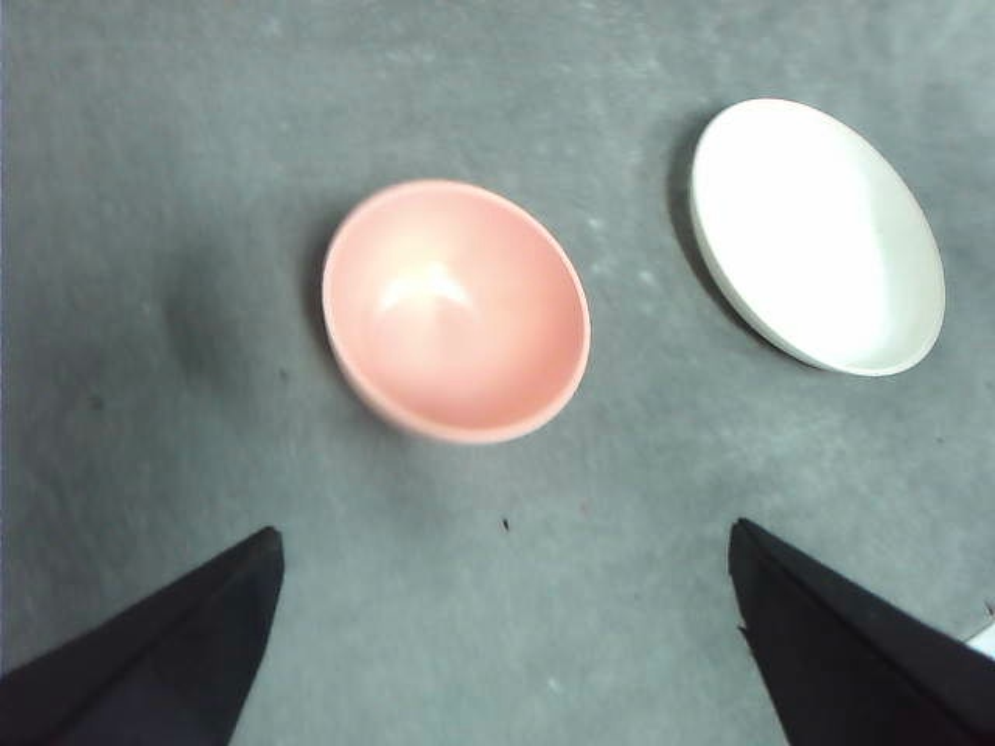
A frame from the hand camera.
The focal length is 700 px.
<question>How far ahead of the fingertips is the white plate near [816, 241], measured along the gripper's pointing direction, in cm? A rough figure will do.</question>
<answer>about 38 centimetres</answer>
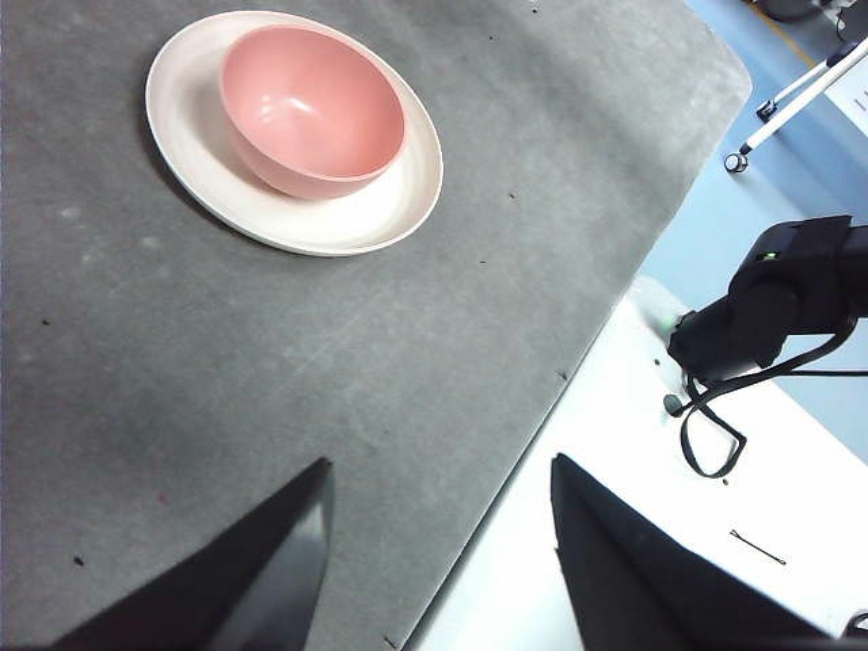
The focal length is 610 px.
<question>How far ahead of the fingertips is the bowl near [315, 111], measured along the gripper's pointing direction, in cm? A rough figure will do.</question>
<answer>about 37 centimetres</answer>
